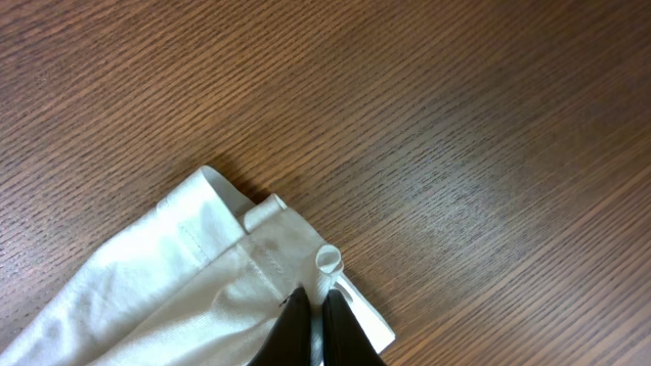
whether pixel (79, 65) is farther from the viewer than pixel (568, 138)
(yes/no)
no

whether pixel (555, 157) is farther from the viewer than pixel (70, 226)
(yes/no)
yes

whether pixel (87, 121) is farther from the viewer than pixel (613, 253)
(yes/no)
no

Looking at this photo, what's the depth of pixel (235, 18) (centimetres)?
13.6 centimetres

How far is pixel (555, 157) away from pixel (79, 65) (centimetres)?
24.4 centimetres

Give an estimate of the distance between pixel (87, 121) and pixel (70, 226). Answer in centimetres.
4.6 centimetres

